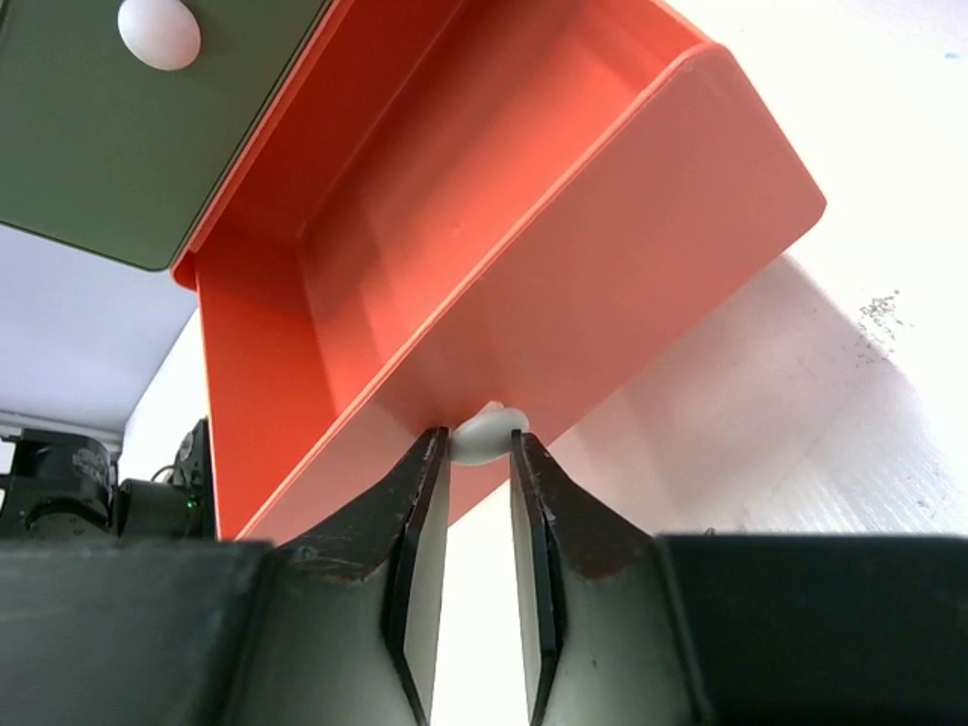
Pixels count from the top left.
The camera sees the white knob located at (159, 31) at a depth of 17.1cm.
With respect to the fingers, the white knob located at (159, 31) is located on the left.
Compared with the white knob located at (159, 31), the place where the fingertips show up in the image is lower.
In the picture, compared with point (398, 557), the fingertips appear higher.
